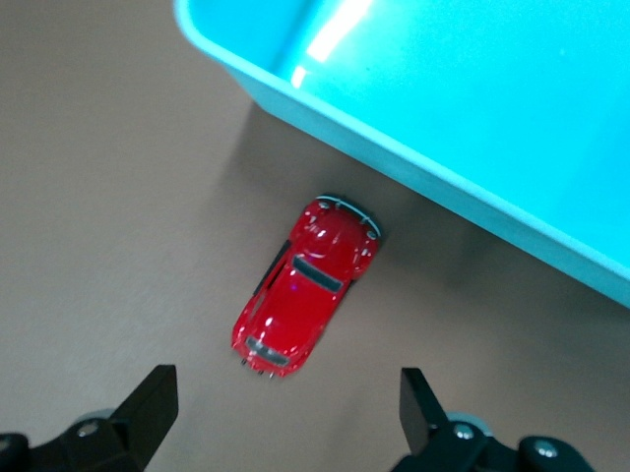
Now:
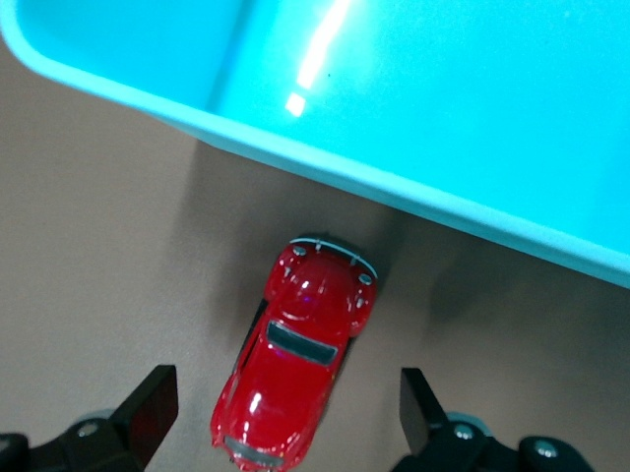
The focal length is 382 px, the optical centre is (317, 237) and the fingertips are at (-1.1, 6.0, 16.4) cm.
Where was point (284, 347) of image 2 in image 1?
[304, 274]
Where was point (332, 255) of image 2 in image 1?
[348, 212]
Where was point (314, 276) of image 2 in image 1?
[333, 226]
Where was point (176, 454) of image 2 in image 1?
[201, 351]
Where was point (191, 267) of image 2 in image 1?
[231, 207]
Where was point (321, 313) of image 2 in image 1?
[335, 254]
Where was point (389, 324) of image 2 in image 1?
[383, 277]
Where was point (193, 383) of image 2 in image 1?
[220, 300]
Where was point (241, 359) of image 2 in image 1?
[268, 281]
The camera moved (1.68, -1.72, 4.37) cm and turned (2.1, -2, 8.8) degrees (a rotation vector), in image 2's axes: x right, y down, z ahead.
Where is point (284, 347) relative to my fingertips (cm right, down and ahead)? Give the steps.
Match in image 1: (304, 274)
Lens distortion: small
With the camera's turn undone = (304, 274) rotated by (-2.1, 2, -8.8) degrees = (324, 289)
Shift in y = 289 - 347 = -58 px
Pixels from centre = 289 - 237 = 52 px
Depth = (focal length * move down - pixels from centre * move ahead) / shift = (382 * (-1.72) - 52 * 4.37) / (-58) = (-657.04 - 227.24) / (-58) = -884.28 / (-58) = 15.2 cm
Right of the camera = (x - centre x) * depth / focal length = (284 - 317) * 15.2 / 382 = -1.3 cm
Down from the camera = (y - centre y) * depth / focal length = (347 - 237) * 15.2 / 382 = 4.4 cm
Offset = (right, down, depth) - fingertips = (-1.3, 4.4, 15.2) - (-1.1, 6.0, 16.4) = (-0.2, -1.6, -1.2) cm
Is that point where the fingertips would close? maybe
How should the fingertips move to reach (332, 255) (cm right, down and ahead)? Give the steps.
Match in image 1: (348, 212)
Lens distortion: small
With the camera's turn undone = (348, 212) rotated by (-2.1, 2, -8.8) degrees = (358, 220)
Shift in y = 220 - 255 = -35 px
Pixels from centre = 220 - 237 = -17 px
Depth = (focal length * move down - pixels from centre * move ahead) / shift = (382 * (-1.72) - (-17) * 4.37) / (-35) = (-657.04 - (-74.29)) / (-35) = -582.75 / (-35) = 16.6 cm
Right of the camera = (x - centre x) * depth / focal length = (332 - 317) * 16.6 / 382 = 0.7 cm
Down from the camera = (y - centre y) * depth / focal length = (255 - 237) * 16.6 / 382 = 0.8 cm
Offset = (right, down, depth) - fingertips = (0.7, 0.8, 16.6) - (-1.1, 6.0, 16.4) = (1.8, -5.2, 0.2) cm
Is that point where the fingertips would close? no
